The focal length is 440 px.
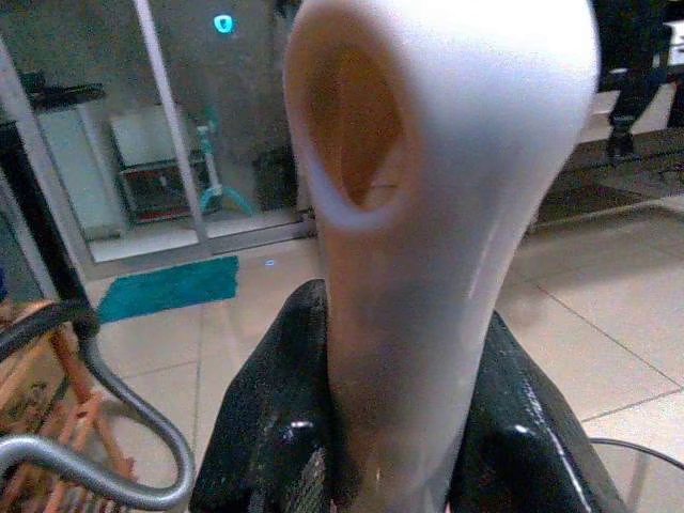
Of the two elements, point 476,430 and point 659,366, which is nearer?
point 476,430

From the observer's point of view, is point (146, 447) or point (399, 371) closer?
point (399, 371)

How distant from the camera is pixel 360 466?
0.207 ft

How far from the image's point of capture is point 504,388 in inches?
2.40

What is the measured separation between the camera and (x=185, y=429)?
37.36 inches

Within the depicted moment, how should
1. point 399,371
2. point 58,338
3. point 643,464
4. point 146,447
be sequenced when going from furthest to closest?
1. point 146,447
2. point 58,338
3. point 643,464
4. point 399,371

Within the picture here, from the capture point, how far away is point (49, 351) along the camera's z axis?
2.484 ft

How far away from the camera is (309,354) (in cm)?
6.4

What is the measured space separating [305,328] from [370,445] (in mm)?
19

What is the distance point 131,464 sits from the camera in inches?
32.17

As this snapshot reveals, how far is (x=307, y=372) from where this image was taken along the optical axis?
62 millimetres

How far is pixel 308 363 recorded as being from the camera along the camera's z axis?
6.3 cm

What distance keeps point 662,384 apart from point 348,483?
3.608 ft

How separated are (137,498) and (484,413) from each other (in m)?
0.802

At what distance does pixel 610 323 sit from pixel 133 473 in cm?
114.4

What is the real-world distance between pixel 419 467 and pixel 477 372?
0.052 feet

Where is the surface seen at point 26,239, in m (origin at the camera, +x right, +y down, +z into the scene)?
(-0.952, -0.051, 1.280)

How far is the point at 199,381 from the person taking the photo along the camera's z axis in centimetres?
107.7

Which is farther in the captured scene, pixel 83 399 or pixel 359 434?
pixel 83 399

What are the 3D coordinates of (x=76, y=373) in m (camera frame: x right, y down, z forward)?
(-0.452, 0.197, 0.723)

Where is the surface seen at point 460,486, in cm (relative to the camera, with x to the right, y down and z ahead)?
(1.7, 3.5, 6.5)

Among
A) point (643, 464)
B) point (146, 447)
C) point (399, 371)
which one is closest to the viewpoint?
point (399, 371)

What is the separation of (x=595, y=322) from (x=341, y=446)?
1206mm
